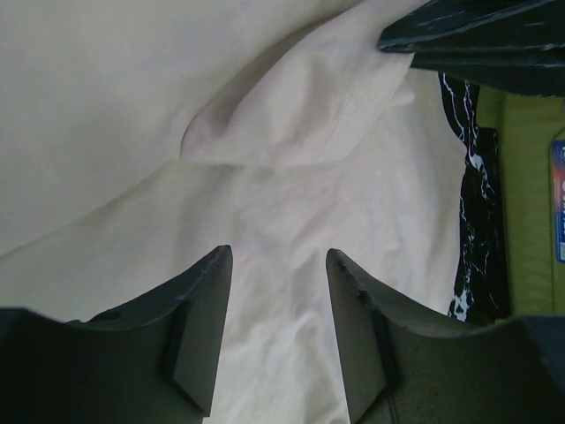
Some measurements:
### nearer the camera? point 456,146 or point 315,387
point 315,387

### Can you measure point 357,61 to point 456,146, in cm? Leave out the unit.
19.4

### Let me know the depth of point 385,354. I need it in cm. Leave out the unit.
7.0

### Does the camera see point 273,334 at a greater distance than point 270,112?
yes

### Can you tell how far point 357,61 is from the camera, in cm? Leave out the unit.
17.3

